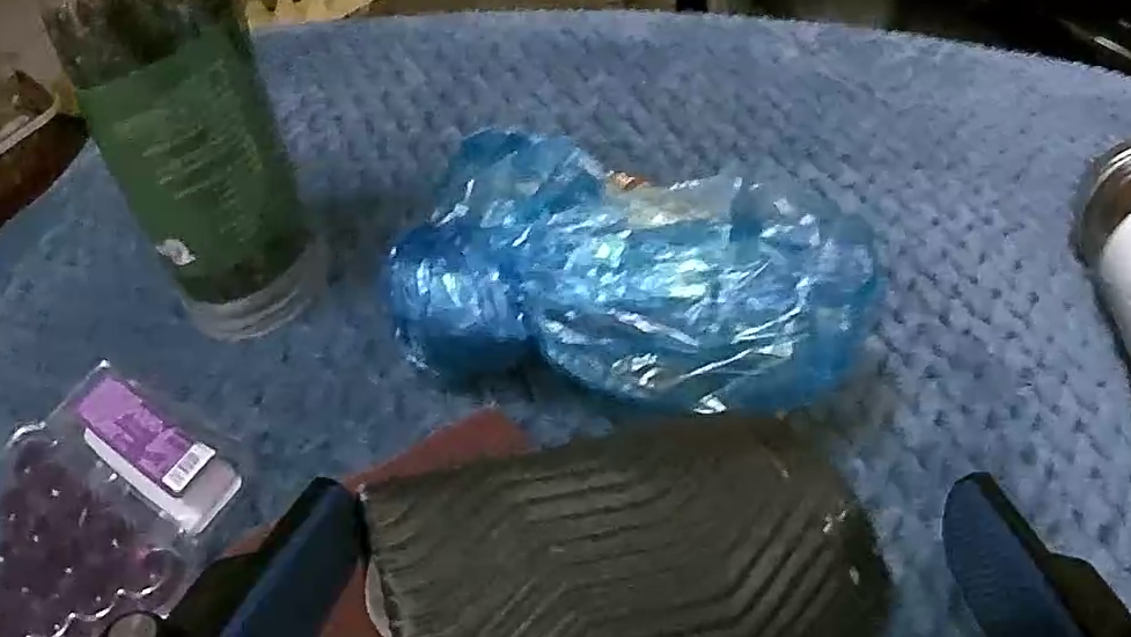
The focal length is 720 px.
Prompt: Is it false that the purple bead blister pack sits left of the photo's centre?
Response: no

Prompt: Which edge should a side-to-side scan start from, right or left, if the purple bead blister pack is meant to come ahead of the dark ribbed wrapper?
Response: left

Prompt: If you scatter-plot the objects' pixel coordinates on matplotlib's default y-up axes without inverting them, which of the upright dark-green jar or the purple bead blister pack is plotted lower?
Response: the upright dark-green jar

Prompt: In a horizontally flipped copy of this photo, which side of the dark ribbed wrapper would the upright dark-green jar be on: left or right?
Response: right

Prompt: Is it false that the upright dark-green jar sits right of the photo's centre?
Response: yes

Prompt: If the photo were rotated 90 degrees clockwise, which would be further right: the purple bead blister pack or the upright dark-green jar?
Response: the upright dark-green jar

